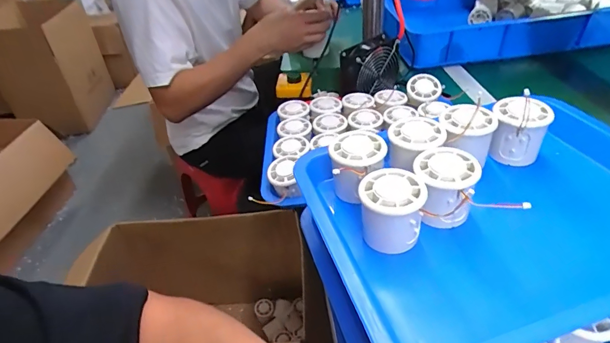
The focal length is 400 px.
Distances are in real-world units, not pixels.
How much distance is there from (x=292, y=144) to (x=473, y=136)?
289 millimetres

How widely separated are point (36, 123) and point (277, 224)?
3.694 ft

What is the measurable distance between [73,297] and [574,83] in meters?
1.132

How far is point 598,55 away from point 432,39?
0.429 m

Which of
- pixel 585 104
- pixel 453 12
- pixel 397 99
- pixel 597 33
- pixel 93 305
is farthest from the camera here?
pixel 453 12

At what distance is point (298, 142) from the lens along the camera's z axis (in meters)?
0.616

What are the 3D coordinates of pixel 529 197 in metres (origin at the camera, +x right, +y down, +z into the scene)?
(0.263, 0.031, 0.462)

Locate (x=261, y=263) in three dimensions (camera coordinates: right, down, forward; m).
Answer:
(-0.124, 0.265, 1.132)

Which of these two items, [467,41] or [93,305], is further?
[467,41]

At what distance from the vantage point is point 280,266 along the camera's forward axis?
1.136 meters

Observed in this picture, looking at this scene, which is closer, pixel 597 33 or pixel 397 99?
pixel 397 99

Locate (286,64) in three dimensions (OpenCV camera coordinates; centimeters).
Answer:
(-4.1, -24.1, 89.0)

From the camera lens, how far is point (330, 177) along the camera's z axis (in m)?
0.441

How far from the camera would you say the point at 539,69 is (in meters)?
0.963

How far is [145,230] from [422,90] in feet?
2.520

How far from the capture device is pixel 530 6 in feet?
3.386

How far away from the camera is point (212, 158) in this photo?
1.110 metres

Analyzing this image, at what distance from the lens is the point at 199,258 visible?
3.652 feet

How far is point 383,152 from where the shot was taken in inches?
15.27

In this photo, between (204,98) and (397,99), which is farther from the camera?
(204,98)

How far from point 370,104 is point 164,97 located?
0.419 metres

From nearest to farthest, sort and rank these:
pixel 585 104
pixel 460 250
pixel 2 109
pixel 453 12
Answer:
1. pixel 460 250
2. pixel 585 104
3. pixel 453 12
4. pixel 2 109

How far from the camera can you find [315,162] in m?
0.431
